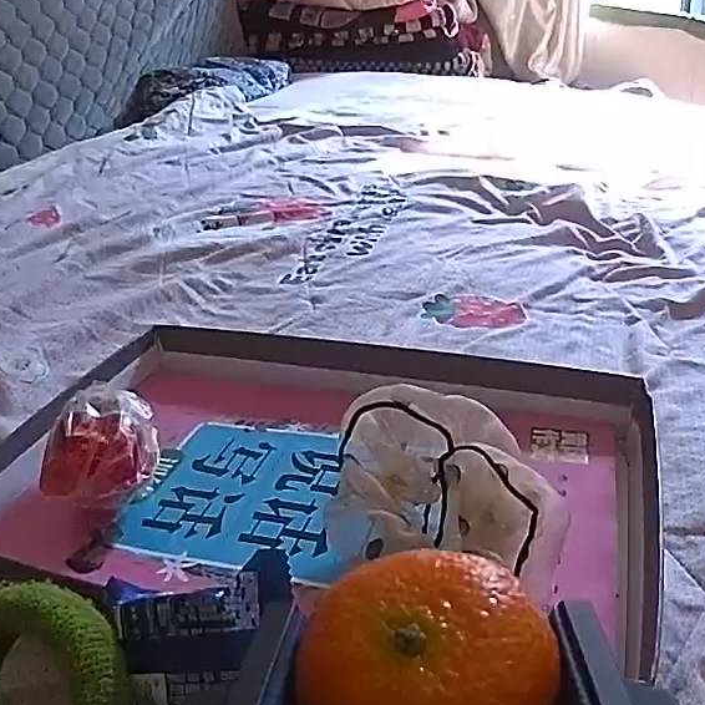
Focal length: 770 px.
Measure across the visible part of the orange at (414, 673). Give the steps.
True span ≈ 3.6 cm
Edges: (298, 654), (556, 697)
Span in pixels = √((556 - 298)² + (697 - 654)²) = 262 px
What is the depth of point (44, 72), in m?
1.04
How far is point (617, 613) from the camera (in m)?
0.29
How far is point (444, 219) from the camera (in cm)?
73.0
